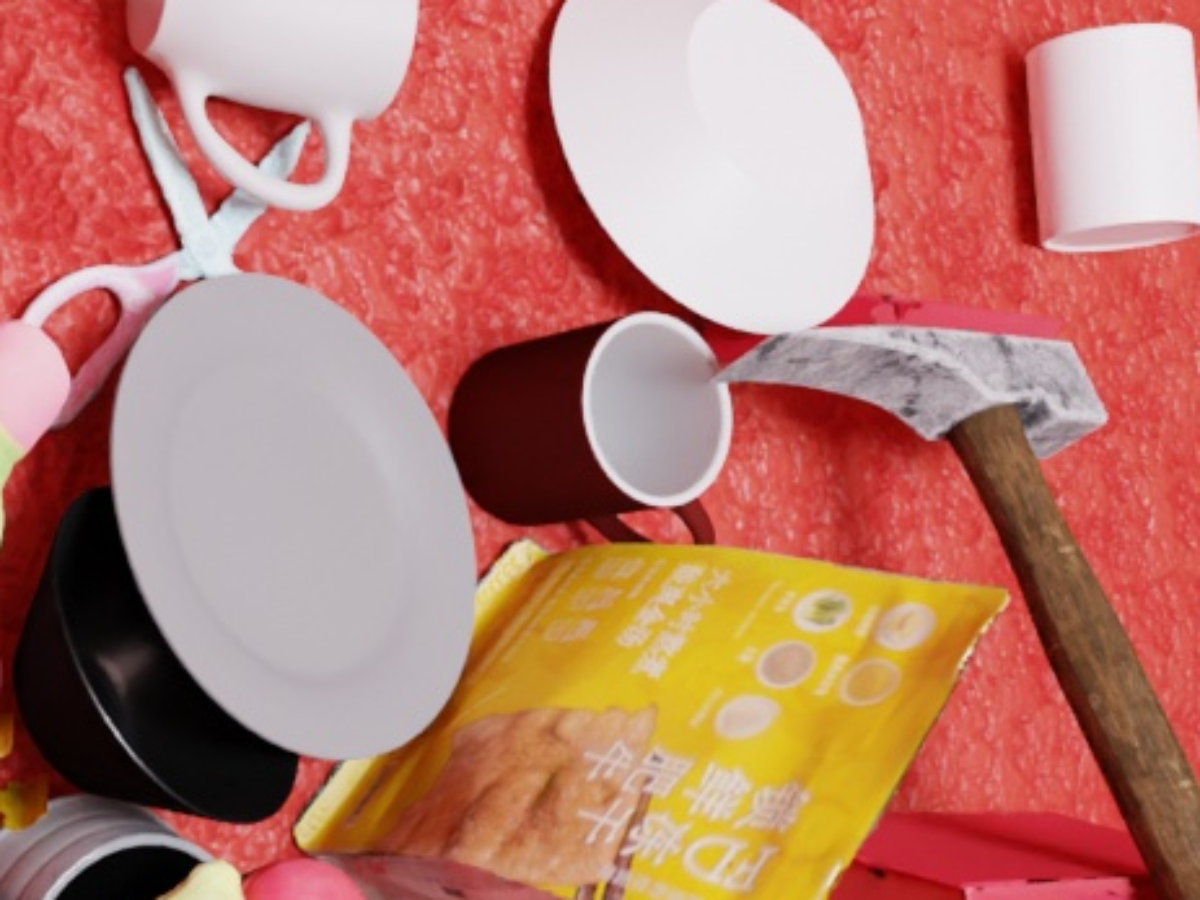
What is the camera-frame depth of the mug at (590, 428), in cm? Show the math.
Edges: (446, 428), (732, 428)
True size across the line of sight ≈ 11.0 cm
Size in pixels = 732 - 446 = 286 px
Focal length ≈ 2380 px
Distance from the camera = focal length × true size / size in pixels = 2380 × 11.0 / 286 = 91.5 cm
